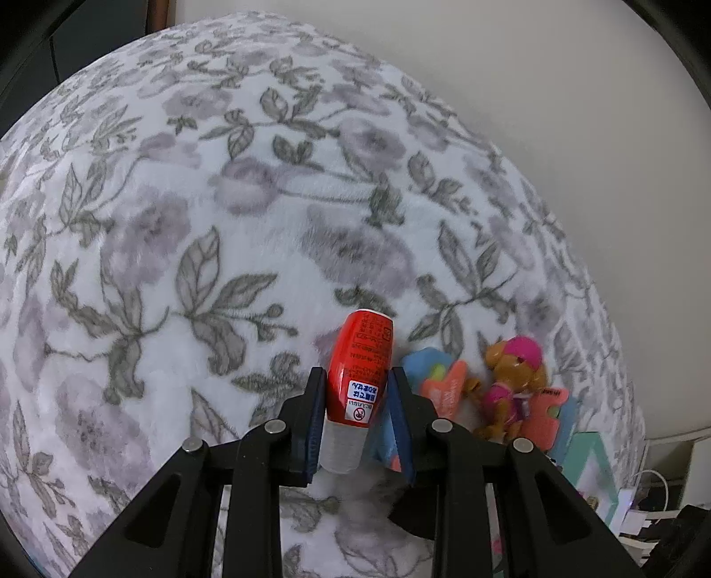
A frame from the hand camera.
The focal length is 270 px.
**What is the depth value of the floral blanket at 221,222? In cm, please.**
14.1

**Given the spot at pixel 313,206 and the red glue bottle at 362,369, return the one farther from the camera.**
spot at pixel 313,206

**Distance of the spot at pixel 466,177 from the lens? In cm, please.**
23.1

